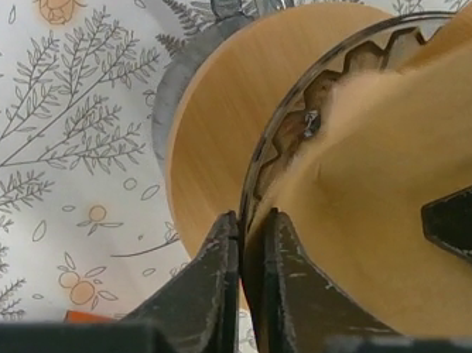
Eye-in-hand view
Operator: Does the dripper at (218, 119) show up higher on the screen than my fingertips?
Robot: Yes.
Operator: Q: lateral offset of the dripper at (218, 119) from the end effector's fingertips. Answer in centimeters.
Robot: It comes to 1.2 cm left.
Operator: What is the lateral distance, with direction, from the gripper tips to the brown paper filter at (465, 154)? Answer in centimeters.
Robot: My estimate is 6.4 cm right.
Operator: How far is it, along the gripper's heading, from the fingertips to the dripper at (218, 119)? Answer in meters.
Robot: Still 0.044 m.
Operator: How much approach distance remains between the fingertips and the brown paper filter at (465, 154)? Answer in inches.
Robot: 1.1 in ahead.
